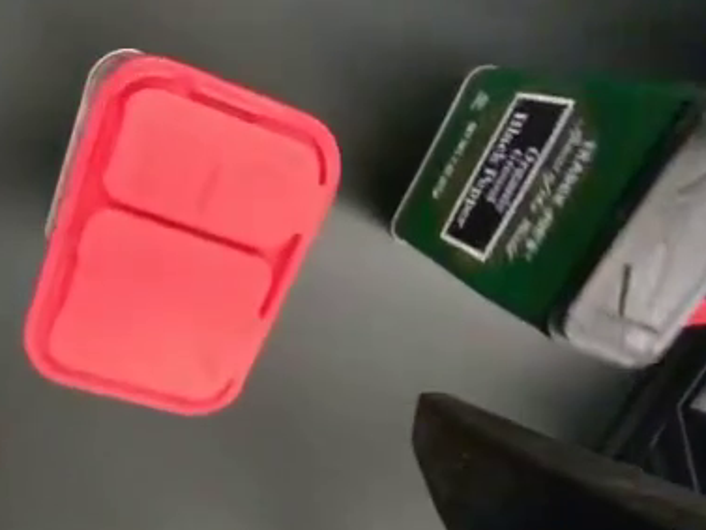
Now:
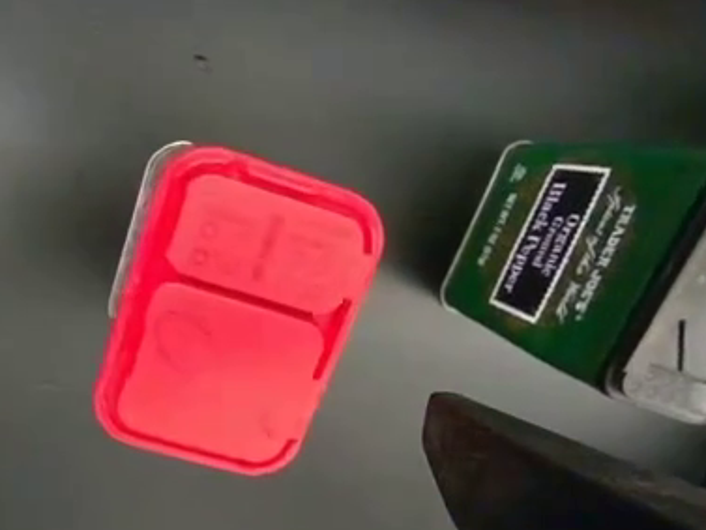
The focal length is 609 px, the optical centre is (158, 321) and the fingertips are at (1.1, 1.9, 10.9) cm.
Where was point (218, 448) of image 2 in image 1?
[156, 386]
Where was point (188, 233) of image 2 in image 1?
[128, 156]
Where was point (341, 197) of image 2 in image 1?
[296, 120]
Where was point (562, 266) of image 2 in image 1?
[516, 203]
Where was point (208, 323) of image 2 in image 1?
[148, 255]
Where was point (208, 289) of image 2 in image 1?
[149, 219]
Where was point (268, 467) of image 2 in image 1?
[209, 406]
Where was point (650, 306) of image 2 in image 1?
[599, 249]
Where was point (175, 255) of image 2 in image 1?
[113, 181]
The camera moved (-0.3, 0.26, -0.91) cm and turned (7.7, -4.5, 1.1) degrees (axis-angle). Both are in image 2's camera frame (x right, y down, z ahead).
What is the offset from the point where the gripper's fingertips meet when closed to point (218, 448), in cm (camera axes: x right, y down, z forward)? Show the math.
Match in image 1: (156, 386)
Lens distortion: small
Without the rotation = (156, 386) rotated by (-7.7, 4.5, -1.1) degrees = (207, 470)
Parallax in y = 470 - 448 = 22 px
Pixels from centre = 470 - 321 = 149 px
Depth = (focal length * move down - pixels from centre * move ahead) / parallax = (609 * 0.26 - 149 * (-0.91)) / 22 = (158.34 - (-135.59)) / 22 = 293.93 / 22 = 13.4 cm
Right of the camera = (x - centre x) * depth / focal length = (218 - 158) * 13.4 / 609 = 1.3 cm
Down from the camera = (y - centre y) * depth / focal length = (448 - 321) * 13.4 / 609 = 2.8 cm
Offset = (right, down, depth) - fingertips = (1.3, 2.8, 13.4) - (1.1, 1.9, 10.9) = (0.2, 0.9, 2.5) cm
Between the fingers? no
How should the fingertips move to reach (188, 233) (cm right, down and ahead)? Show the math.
Match in image 1: (128, 156)
Lens distortion: small
Without the rotation = (128, 156) rotated by (-7.7, 4.5, -1.1) degrees = (174, 242)
Parallax in x = 174 - 188 = -14 px
Pixels from centre = 174 - 158 = 16 px
Depth = (focal length * move right - pixels from centre * move ahead) / parallax = (609 * (-0.3) - 16 * (-0.91)) / (-14) = (-182.7 - (-14.56)) / (-14) = -168.14 / (-14) = 12.0 cm
Right of the camera = (x - centre x) * depth / focal length = (188 - 158) * 12.0 / 609 = 0.6 cm
Down from the camera = (y - centre y) * depth / focal length = (233 - 321) * 12.0 / 609 = -1.7 cm
Offset = (right, down, depth) - fingertips = (0.6, -1.7, 12.0) - (1.1, 1.9, 10.9) = (-0.5, -3.6, 1.1) cm
Between the fingers? no
